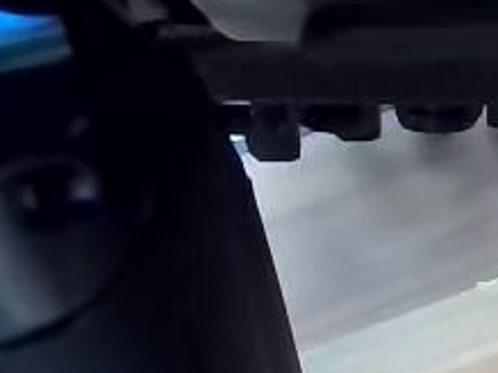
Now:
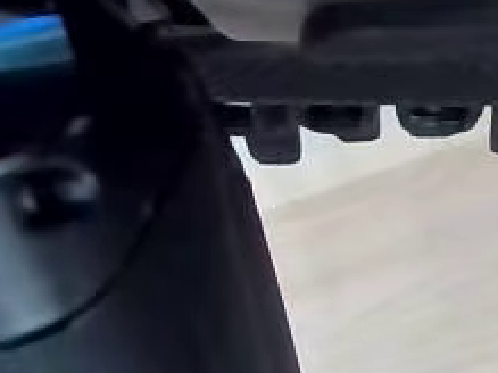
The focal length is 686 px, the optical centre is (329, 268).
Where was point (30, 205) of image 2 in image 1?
on the gripper
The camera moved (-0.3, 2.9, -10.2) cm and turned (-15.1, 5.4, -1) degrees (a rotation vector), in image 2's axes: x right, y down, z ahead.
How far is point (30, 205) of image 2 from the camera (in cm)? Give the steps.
In image 1: it moves with the camera, so can't triangulate
Depth ≈ 4.1 cm
